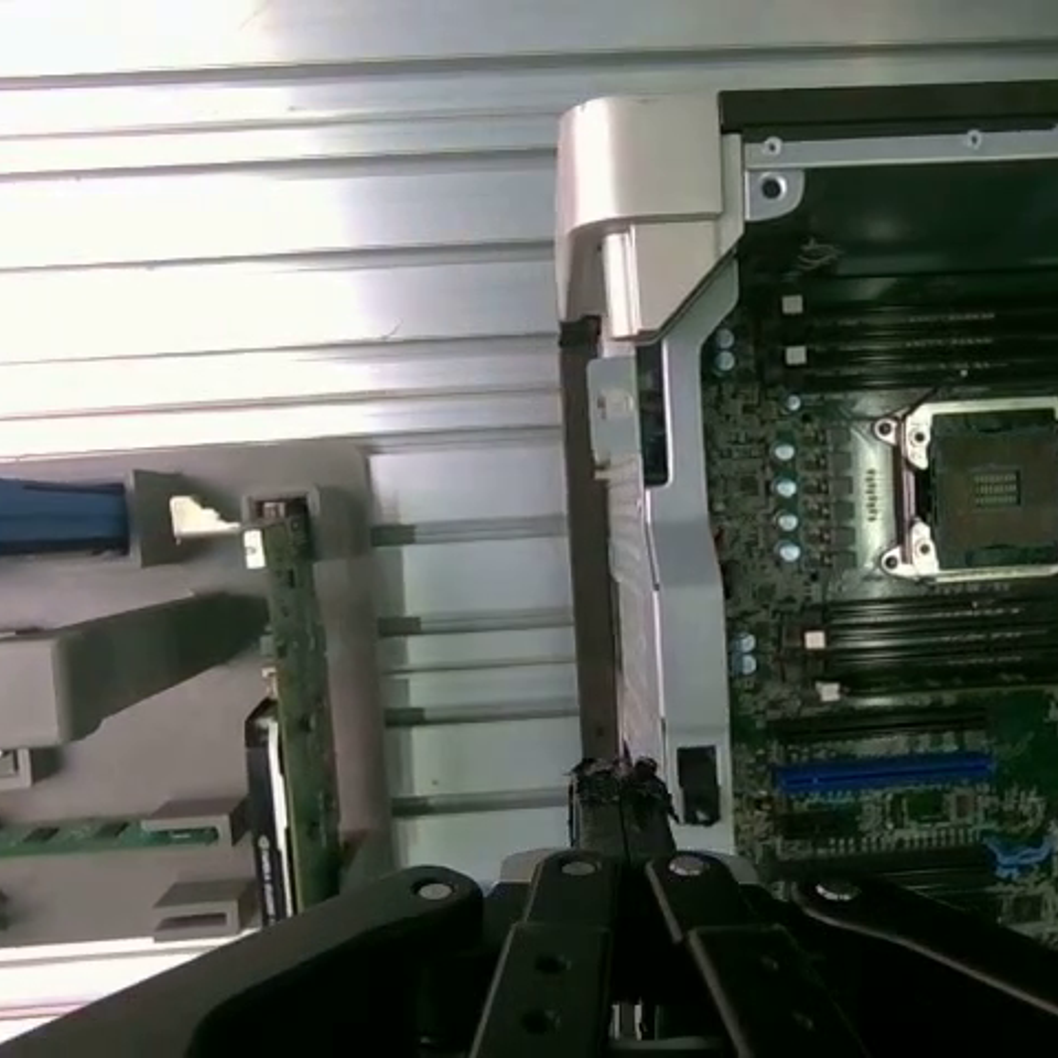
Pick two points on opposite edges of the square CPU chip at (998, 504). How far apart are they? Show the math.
Actual size ≈ 6.4 cm
Edge pixels: (993, 413), (1002, 565)
Size in the image = √((1002 - 993)² + (565 - 413)²) = 152 px
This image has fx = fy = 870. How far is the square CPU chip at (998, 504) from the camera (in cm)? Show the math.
Depth = focal length · actual size / size in the image = 870 · 6.4 / 152 = 36.6 cm
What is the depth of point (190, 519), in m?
0.355
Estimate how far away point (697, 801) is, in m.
0.214
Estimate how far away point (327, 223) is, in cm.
37.1
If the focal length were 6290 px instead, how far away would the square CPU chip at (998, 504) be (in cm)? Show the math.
Depth = focal length · actual size / size in the image = 6290 · 6.4 / 152 = 264.8 cm
